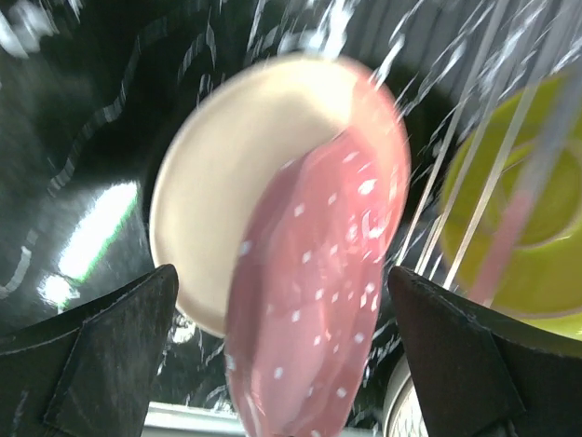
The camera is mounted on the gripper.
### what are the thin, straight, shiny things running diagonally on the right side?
metal wire bars, like a rack

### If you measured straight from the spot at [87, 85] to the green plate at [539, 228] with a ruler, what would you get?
~11.0 in

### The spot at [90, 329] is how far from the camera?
~3.1 in

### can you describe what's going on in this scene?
a gripper's two dark fingers reach in over a shiny black countertop with white veining. between them is a glossy pink item with white spots, lying over a round cream dish. on the right, some wire bars run past a yellow-green dish.

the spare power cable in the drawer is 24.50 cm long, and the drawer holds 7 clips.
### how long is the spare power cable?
the spare power cable is 24.50 cm long.

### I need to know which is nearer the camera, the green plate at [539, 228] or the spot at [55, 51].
the spot at [55, 51]

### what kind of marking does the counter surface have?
white marble-like veins

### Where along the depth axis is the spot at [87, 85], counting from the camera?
~7.0 in

